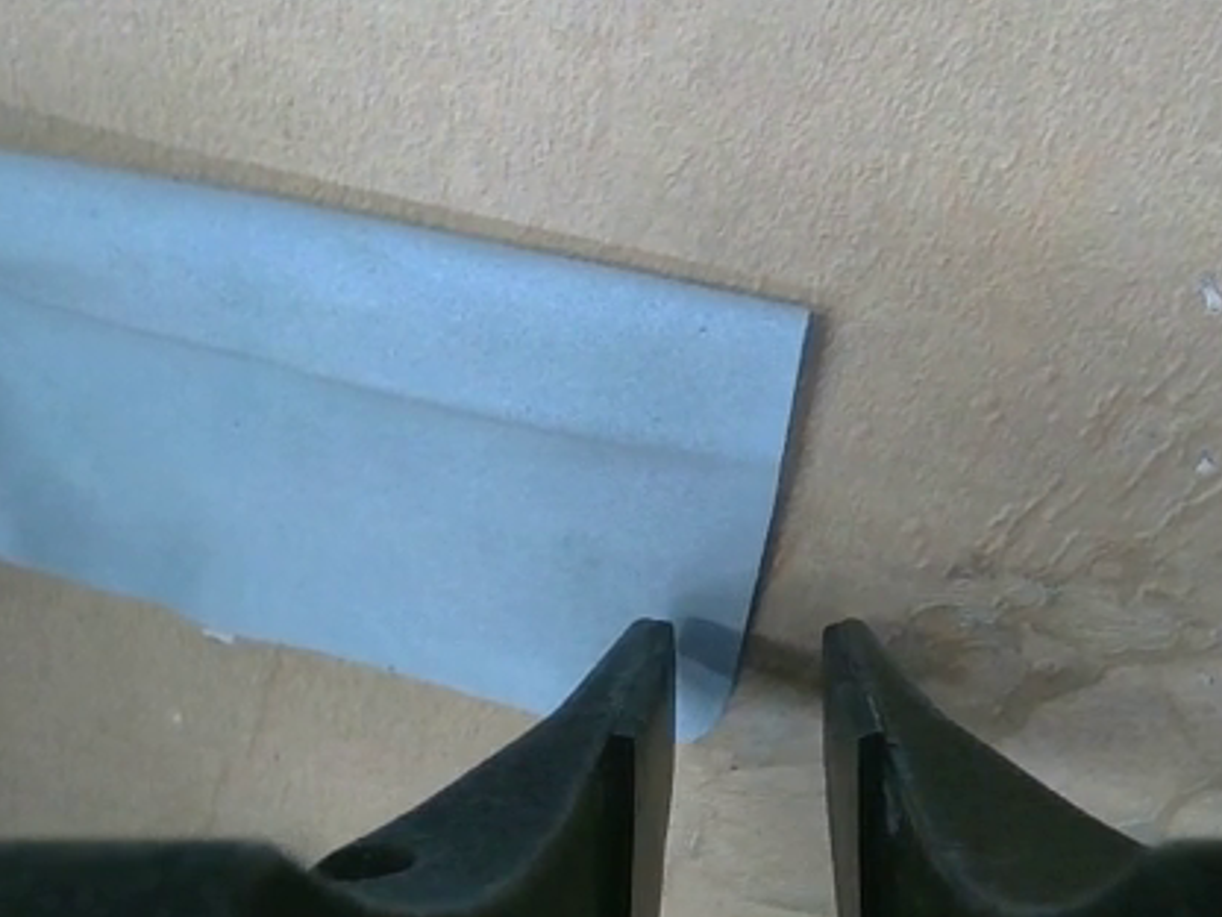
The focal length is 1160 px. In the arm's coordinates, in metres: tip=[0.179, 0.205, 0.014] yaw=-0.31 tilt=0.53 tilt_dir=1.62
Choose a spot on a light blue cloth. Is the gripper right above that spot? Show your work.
Light blue cloth: pixel (439, 457)
Going straight down, the gripper lands at: (755, 629)
Gap right in the picture ≈ -0.041 m
Gap up in the picture ≈ 0.021 m
Picture right, in the arm's axes = (cos(yaw), sin(yaw)) = (cos(-0.31), sin(-0.31)) = (0.952, -0.305)
Picture up, in the arm's axes = (-sin(yaw), cos(yaw)) = (0.305, 0.952)
Move = gap right * picture right + gap up * picture up = -0.041 * (0.952, -0.305) + 0.021 * (0.305, 0.952) = (-0.033, 0.032) m
New position = tip + move = (0.179, 0.205) + (-0.033, 0.032) = (0.146, 0.237) m
Distance to move = sqrt((-0.033)^2 + 0.032^2) = 0.046 m
Lined up (within 0.02 m)? 0.046 >= 0.02, so no
